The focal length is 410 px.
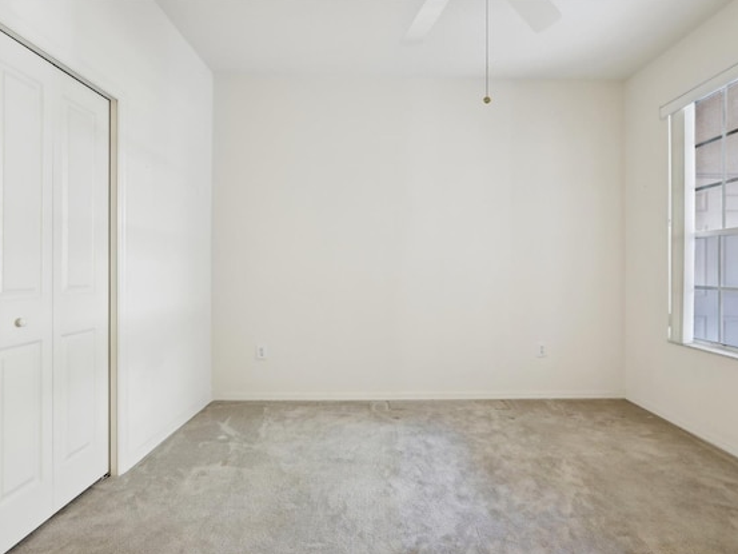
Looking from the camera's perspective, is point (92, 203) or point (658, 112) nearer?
point (92, 203)

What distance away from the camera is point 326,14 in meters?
2.69

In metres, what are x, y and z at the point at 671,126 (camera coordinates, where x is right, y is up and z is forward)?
(2.26, 1.12, 3.02)

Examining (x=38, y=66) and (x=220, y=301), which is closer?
(x=38, y=66)

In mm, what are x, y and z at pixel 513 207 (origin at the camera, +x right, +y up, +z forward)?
(1274, 612, 3618)

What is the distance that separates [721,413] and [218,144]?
165 inches

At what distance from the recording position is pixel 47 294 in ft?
6.13

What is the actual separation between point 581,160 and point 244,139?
2.94m

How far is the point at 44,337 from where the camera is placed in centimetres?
186

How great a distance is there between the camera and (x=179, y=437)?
283cm

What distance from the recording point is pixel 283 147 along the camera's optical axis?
3596 millimetres

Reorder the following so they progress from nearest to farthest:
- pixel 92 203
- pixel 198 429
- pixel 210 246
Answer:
pixel 92 203
pixel 198 429
pixel 210 246

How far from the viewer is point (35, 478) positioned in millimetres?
1816

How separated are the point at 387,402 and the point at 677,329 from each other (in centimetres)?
228

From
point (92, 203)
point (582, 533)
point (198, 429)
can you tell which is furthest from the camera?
point (198, 429)

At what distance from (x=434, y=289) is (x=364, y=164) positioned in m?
1.24

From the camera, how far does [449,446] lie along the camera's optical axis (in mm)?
2637

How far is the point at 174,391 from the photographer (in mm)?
2923

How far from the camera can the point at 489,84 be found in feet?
11.8

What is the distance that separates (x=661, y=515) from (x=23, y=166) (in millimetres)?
3179

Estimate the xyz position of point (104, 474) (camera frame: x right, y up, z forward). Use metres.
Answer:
(-1.43, -1.07, 2.28)

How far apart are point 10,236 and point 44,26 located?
93 cm
